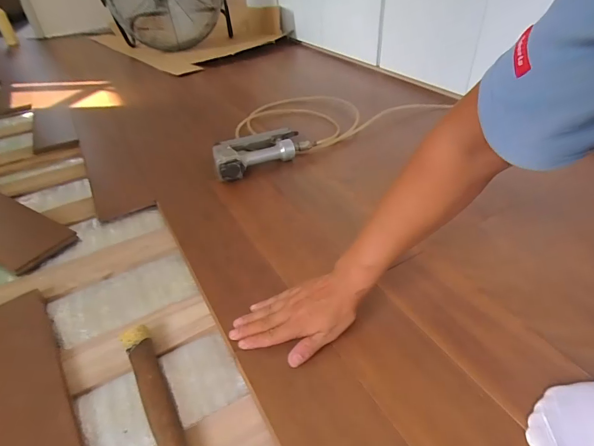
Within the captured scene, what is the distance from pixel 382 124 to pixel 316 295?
0.64 meters

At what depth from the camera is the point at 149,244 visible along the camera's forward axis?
68.9 centimetres

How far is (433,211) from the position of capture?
390 mm

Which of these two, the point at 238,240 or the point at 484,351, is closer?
the point at 484,351

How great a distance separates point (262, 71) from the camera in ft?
4.50

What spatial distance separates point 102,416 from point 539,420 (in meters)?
0.52

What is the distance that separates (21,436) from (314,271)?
43.7 centimetres

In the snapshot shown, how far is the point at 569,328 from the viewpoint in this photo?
1.600ft

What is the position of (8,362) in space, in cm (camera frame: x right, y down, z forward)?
(-38.3, 18.5, 47.3)

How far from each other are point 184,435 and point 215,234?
13.32 inches

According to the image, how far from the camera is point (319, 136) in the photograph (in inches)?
41.82

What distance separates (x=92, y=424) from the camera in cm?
44.8

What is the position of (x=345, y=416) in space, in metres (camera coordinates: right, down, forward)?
(0.058, 0.231, 0.425)

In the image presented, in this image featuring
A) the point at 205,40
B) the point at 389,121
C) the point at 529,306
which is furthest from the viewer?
the point at 205,40

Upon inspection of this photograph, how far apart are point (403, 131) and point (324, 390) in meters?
0.74

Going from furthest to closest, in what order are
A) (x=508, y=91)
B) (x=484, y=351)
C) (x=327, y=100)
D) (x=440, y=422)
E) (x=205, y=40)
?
(x=205, y=40)
(x=327, y=100)
(x=484, y=351)
(x=440, y=422)
(x=508, y=91)

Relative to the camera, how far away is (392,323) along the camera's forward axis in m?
0.52

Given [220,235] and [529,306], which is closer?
[529,306]

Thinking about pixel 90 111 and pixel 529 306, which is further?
pixel 90 111

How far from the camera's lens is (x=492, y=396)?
431mm

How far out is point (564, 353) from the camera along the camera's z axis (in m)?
0.45

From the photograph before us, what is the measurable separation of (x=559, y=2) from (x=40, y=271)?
2.586 feet

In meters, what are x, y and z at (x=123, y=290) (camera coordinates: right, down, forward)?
(-0.295, 0.116, 0.609)
